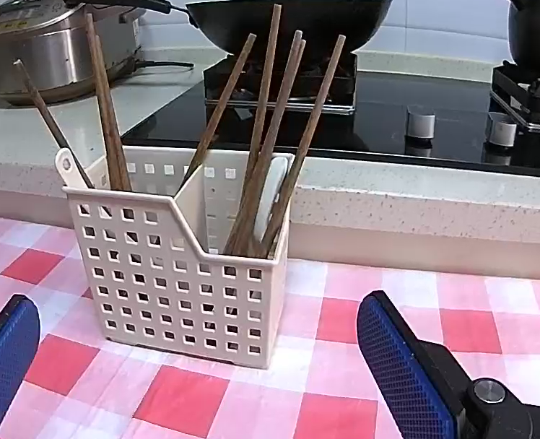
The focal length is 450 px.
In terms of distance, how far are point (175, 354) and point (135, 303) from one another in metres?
0.057

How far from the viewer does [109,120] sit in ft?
1.047

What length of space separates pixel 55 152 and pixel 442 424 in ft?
1.683

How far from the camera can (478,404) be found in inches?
2.85

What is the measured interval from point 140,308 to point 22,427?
0.429ft

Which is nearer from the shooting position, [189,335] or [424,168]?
[189,335]

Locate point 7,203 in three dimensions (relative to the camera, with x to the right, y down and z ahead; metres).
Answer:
(-0.339, -0.016, 0.508)

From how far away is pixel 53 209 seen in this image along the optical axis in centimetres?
49.4

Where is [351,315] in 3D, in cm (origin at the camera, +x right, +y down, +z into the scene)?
(7.4, 8.5, 38.9)

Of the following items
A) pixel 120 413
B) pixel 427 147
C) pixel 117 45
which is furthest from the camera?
pixel 117 45

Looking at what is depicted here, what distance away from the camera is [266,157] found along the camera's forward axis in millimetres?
316

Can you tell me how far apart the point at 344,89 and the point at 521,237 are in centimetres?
30.0

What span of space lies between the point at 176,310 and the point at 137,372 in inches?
2.52

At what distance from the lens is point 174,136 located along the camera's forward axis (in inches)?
19.77

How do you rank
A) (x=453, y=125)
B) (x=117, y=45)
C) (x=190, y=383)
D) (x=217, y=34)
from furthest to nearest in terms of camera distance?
1. (x=117, y=45)
2. (x=217, y=34)
3. (x=453, y=125)
4. (x=190, y=383)

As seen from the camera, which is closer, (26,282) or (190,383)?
(190,383)

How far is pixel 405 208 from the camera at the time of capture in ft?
1.273

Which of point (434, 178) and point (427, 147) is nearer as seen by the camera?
point (434, 178)

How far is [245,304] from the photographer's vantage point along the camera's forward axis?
0.300 m

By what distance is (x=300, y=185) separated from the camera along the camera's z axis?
0.401 m

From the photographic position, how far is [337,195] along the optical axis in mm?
394

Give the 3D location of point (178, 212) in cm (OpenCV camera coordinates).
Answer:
(-5.5, -0.4, 26.7)

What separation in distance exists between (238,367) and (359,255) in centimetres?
17.5
